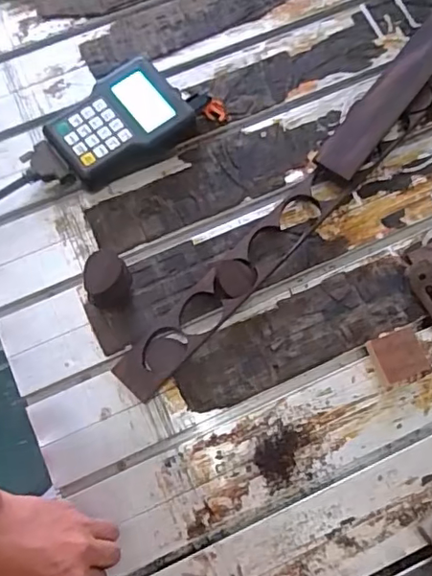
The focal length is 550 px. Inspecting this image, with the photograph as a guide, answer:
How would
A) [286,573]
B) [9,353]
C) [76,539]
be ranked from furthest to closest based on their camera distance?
[9,353] → [286,573] → [76,539]

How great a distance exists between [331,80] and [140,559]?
57.6cm

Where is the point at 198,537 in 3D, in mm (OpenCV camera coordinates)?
(-16, 244, 524)

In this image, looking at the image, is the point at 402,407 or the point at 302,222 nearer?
the point at 402,407

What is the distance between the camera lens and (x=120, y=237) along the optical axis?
0.610 meters

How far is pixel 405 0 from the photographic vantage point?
2.307ft

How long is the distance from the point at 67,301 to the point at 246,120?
0.975 ft

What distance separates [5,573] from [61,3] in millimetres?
645

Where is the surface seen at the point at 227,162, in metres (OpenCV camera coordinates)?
(0.014, -0.143, 0.635)

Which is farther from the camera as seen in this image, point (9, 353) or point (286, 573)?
point (9, 353)

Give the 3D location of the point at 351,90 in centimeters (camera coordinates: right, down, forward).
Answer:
(16.4, -23.7, 66.4)

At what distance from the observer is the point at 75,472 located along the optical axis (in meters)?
0.544

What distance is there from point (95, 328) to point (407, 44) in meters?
0.502

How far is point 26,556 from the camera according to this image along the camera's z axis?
1.370 feet

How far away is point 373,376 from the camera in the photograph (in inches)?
22.29

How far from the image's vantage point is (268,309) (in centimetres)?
58.6

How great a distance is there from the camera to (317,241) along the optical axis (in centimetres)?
60.7

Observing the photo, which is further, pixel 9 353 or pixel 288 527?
pixel 9 353

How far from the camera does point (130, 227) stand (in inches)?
24.13

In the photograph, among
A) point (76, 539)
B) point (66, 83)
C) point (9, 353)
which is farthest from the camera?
point (66, 83)

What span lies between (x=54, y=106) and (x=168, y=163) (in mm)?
156

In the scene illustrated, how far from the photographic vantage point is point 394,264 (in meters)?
0.601

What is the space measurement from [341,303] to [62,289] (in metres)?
0.302
